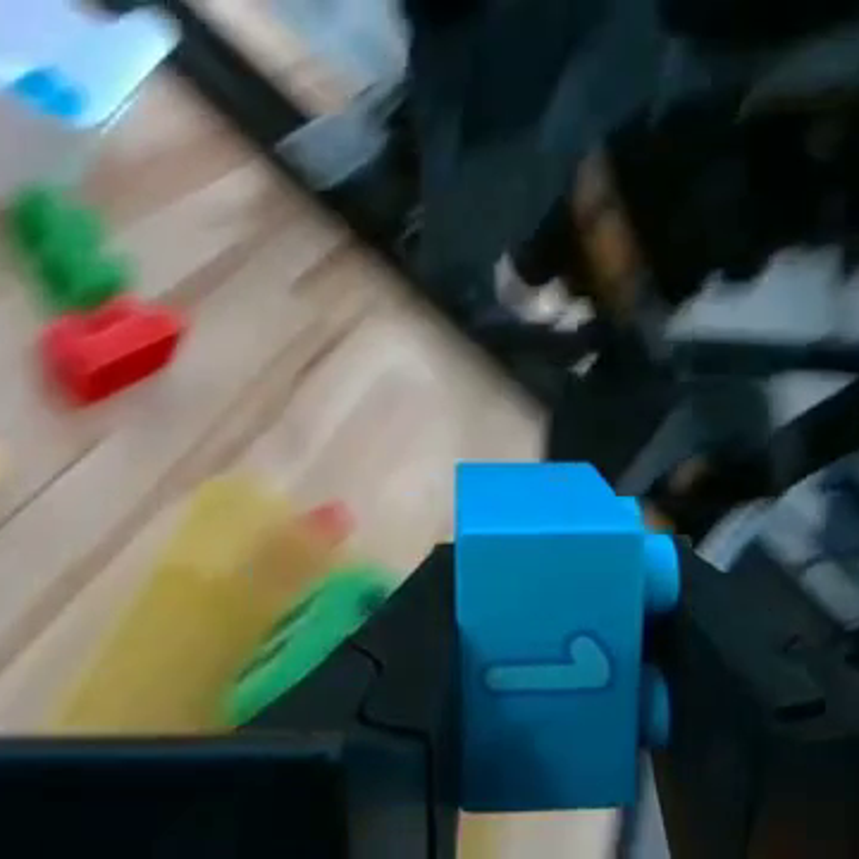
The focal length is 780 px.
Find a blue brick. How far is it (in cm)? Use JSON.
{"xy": [549, 643], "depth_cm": 8.1}
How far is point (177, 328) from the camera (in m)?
0.412
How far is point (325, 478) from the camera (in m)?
0.466
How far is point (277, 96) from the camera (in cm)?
61.6
